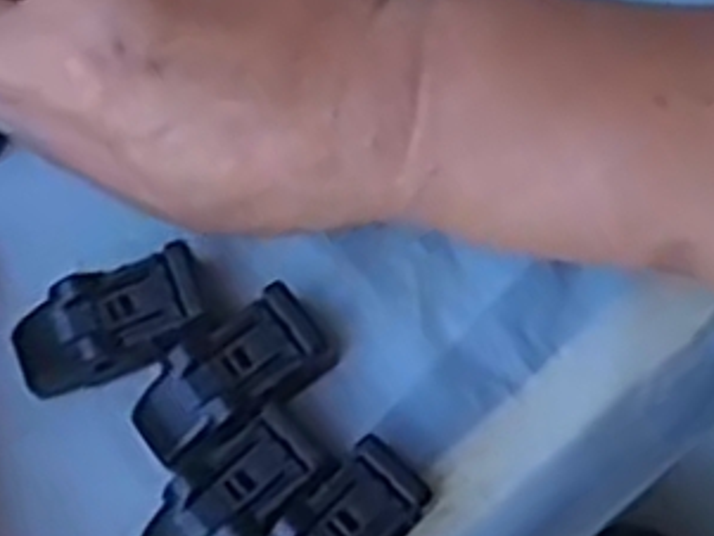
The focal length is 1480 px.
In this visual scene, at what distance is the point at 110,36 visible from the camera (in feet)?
1.057

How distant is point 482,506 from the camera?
0.352 metres

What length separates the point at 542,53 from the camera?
0.318 meters

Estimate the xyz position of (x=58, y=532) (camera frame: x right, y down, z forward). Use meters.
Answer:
(-0.072, 0.064, 0.361)

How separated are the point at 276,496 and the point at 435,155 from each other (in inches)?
3.48

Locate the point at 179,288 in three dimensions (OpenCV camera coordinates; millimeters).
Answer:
(-43, 5, 364)

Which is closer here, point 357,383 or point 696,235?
point 696,235

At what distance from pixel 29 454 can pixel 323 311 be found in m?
0.079

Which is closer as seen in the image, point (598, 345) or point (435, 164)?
point (435, 164)

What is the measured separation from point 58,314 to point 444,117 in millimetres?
109

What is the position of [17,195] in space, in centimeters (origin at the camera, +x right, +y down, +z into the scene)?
(-8.7, -1.8, 39.3)

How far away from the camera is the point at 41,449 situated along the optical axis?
367 mm

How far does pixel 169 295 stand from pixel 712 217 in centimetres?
13.2

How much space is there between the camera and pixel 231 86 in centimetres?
32.4

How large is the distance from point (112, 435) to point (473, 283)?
9.6cm

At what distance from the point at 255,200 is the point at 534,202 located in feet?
0.207

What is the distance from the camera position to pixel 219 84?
324mm

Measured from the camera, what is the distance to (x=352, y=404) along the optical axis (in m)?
0.364

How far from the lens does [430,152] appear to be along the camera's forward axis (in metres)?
0.325

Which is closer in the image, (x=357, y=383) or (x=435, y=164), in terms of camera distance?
(x=435, y=164)

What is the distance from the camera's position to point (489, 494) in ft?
1.157
